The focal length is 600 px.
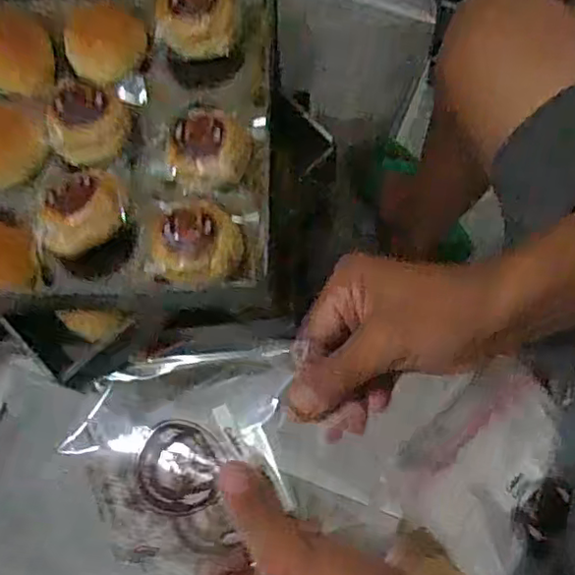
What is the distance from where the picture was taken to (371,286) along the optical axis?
0.335 meters

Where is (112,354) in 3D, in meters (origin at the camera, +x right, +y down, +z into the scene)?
(-0.185, 0.080, 0.671)

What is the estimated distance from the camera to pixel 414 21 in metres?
1.176

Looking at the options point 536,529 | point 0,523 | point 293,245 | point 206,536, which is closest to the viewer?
point 206,536

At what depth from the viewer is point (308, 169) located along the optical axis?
28.59 inches

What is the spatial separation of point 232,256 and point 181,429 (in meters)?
0.324

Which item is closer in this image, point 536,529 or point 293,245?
point 536,529

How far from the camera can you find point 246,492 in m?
0.314

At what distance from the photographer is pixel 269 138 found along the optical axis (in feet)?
2.346

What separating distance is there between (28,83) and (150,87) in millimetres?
144

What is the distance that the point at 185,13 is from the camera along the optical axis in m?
0.782

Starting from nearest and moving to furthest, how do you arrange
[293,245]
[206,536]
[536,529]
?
[206,536] < [536,529] < [293,245]

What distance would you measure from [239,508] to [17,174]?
59.2cm

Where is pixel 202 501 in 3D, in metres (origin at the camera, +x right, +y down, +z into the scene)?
(-0.048, 0.126, 0.335)

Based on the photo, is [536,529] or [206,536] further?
[536,529]

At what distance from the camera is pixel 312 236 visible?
2.343ft

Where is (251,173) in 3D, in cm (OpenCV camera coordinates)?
(-3.4, -11.3, 69.9)

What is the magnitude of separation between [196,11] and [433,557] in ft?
2.150

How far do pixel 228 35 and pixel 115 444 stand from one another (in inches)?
22.25

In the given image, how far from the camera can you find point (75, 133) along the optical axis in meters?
0.746

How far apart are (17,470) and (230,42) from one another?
65.1 cm

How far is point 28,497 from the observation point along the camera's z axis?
0.874 metres
